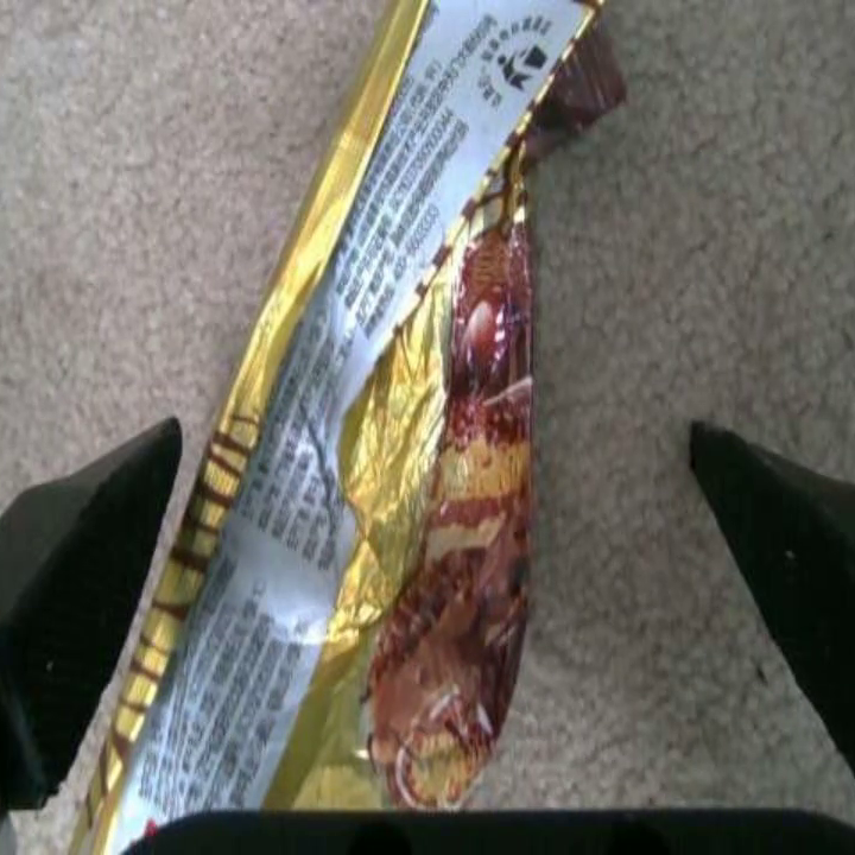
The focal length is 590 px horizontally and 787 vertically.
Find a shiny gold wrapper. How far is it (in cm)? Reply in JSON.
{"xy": [371, 477], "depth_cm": 11.7}
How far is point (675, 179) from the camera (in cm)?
12.4
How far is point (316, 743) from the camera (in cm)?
11.6
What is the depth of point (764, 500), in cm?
9.6
